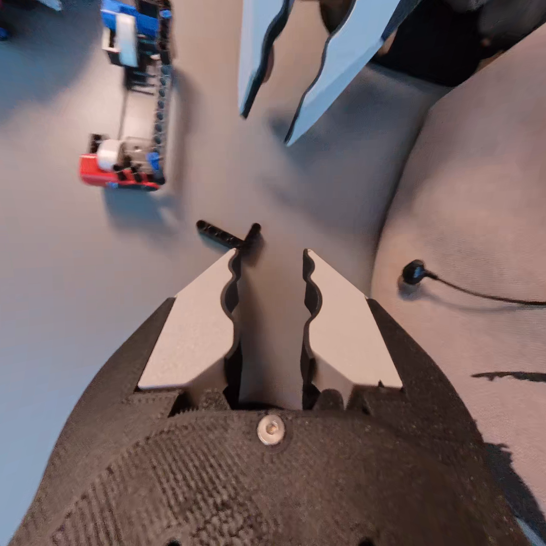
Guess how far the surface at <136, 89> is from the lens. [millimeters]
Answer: Looks like 159 millimeters.
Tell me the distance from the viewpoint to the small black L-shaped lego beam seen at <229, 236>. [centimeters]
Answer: It's roughly 15.5 centimeters from the lens.
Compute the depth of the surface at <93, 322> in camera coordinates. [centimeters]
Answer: Maybe 13.2 centimeters.
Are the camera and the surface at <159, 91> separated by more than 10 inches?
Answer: No.
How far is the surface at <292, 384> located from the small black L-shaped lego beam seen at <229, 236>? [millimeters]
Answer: 109 millimeters or so.
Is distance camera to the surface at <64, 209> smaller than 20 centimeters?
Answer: Yes.
